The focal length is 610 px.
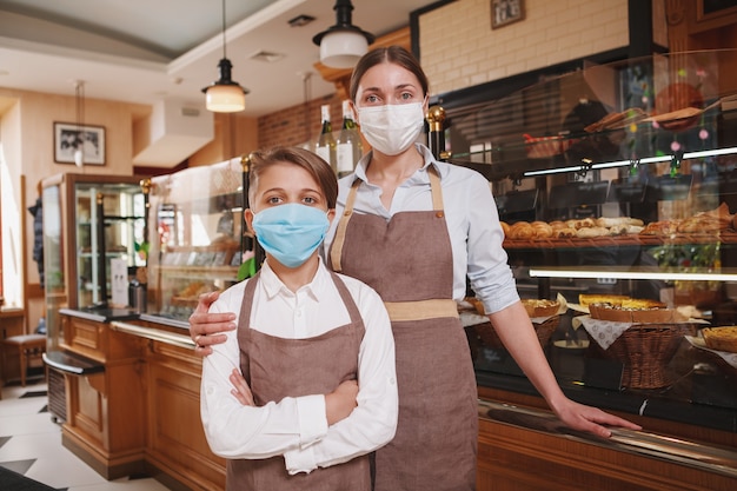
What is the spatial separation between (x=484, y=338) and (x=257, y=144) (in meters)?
8.91

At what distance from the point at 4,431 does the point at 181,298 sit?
2.48 meters

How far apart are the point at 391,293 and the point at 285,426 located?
407 millimetres

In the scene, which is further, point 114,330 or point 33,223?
point 33,223

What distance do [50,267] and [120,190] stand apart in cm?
100

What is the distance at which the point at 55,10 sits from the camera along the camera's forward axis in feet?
21.5

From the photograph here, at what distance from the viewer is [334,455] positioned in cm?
115

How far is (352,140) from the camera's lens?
2.64 metres

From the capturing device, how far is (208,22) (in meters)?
6.73

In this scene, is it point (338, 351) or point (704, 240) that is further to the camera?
point (704, 240)

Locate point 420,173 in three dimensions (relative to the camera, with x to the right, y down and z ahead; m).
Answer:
(0.12, -0.17, 1.44)

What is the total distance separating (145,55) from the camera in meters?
7.49

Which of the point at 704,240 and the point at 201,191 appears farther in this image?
the point at 201,191

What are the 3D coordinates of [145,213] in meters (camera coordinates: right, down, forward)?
(-1.52, -0.22, 4.15)

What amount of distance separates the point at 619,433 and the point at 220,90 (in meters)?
4.31

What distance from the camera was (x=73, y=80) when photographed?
7.72m

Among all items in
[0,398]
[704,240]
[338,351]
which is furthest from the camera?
[0,398]

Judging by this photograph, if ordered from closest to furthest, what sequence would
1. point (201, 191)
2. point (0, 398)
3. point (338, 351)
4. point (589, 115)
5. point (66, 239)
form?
point (338, 351)
point (589, 115)
point (201, 191)
point (66, 239)
point (0, 398)

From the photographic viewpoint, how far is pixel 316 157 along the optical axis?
129 cm

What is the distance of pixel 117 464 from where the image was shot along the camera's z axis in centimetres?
374

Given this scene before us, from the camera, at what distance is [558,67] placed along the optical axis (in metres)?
4.49

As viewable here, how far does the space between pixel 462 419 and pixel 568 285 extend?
29.5 inches

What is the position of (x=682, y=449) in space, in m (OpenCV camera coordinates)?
(0.69, 0.45, 1.33)
